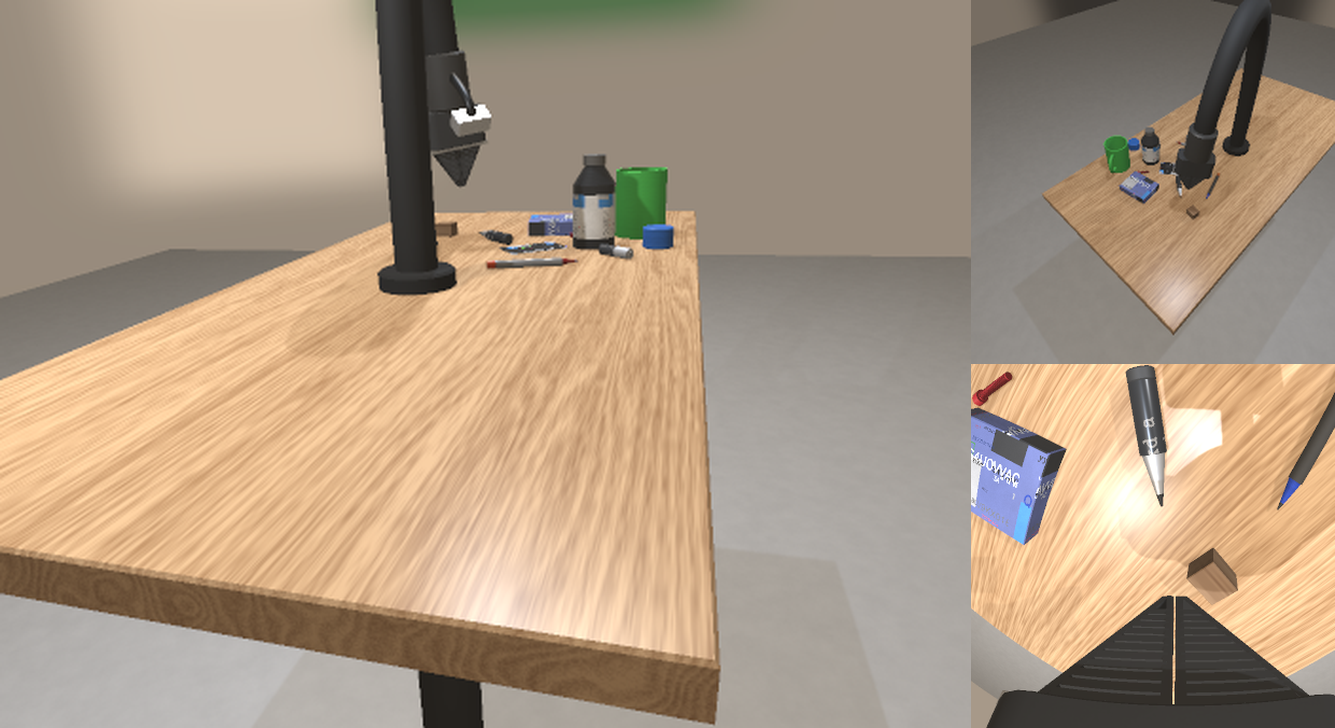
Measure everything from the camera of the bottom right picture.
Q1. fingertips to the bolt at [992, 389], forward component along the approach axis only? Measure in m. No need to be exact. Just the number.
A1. 0.08

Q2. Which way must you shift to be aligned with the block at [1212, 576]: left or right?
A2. right

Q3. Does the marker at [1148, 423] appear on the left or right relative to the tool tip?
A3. left

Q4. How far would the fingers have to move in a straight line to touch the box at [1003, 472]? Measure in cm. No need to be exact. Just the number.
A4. 15

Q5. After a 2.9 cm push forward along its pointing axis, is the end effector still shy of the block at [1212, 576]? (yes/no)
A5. Yes

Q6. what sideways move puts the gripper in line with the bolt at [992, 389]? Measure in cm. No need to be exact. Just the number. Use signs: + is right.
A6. -13

